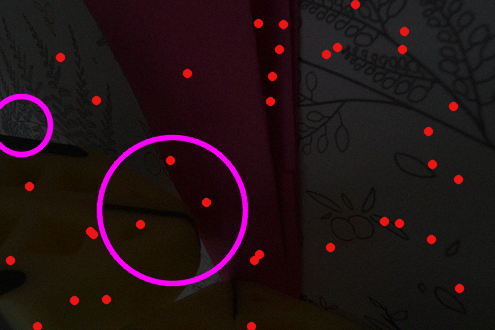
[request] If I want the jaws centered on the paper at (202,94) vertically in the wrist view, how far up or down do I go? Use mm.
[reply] Around 56 mm up, I think.
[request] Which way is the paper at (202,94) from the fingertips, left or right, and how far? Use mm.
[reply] I'd say 7 mm left.
